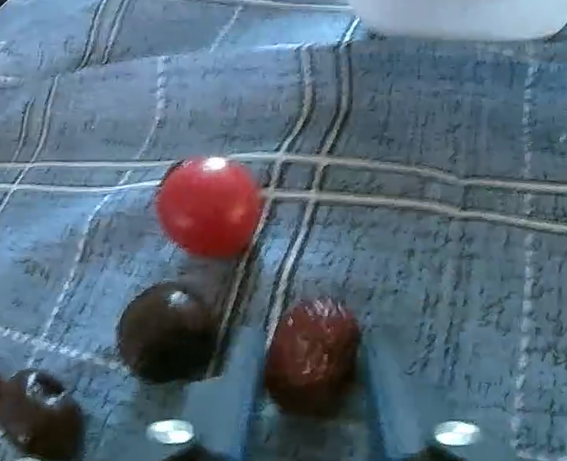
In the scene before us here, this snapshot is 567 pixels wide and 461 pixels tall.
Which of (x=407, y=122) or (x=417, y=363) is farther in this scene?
(x=407, y=122)

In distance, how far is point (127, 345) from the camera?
13.3cm

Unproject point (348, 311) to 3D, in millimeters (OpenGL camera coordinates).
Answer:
(17, -21, -126)

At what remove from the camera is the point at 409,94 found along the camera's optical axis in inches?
6.95

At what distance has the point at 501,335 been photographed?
12.1 cm

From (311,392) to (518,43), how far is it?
15.0 cm

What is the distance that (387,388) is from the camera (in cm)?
9.4

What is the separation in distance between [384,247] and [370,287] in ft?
0.047

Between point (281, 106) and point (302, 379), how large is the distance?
11.6 centimetres

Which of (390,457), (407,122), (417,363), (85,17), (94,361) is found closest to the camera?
(390,457)

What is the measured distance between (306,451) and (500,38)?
160 millimetres

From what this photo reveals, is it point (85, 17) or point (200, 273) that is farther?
point (85, 17)

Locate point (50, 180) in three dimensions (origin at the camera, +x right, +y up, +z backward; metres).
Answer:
(-0.110, 0.023, -0.211)

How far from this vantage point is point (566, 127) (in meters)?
0.152

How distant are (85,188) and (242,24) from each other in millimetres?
122

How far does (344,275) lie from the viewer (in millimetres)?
144

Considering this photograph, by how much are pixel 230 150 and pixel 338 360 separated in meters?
0.103

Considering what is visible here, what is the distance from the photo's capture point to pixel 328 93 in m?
0.188

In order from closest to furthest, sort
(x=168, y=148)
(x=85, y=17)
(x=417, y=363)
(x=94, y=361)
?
(x=417, y=363), (x=94, y=361), (x=168, y=148), (x=85, y=17)

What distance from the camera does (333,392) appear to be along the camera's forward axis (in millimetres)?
116

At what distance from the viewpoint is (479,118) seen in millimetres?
165

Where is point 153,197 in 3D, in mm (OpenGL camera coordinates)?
(-50, 12, -182)

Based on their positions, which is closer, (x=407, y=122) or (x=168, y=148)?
(x=407, y=122)
